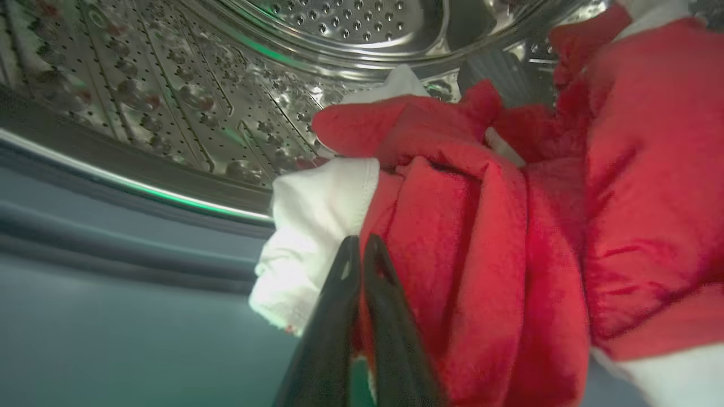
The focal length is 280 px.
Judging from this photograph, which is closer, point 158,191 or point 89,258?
point 89,258

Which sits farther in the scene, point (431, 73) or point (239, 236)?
point (431, 73)

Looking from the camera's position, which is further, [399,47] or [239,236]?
[399,47]

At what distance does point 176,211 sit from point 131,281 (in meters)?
0.033

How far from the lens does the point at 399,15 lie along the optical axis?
0.291 m

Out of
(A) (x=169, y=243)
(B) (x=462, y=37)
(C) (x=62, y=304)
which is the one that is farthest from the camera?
(B) (x=462, y=37)

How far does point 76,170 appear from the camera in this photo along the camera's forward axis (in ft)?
0.329

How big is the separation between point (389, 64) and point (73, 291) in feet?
1.043

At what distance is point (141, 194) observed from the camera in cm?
11.3

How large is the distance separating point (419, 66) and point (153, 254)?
304 millimetres

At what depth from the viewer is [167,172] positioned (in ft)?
0.421

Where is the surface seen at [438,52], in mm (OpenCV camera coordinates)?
(85, -165, 307)

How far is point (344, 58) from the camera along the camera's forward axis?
1.011ft

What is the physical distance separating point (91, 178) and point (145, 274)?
0.147 ft

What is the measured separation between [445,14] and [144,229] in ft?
1.060

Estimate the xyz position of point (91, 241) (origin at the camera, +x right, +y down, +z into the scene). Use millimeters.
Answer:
(-96, 15, 93)

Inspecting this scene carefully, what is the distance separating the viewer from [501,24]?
0.926ft

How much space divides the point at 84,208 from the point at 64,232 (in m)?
0.011

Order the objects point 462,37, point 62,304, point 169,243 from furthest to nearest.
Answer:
point 462,37 → point 169,243 → point 62,304

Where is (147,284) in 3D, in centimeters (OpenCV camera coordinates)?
(-7.9, 3.2, 9.8)

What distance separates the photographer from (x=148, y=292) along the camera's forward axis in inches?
3.83

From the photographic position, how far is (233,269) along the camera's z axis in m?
0.117

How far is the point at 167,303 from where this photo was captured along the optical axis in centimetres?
9.9
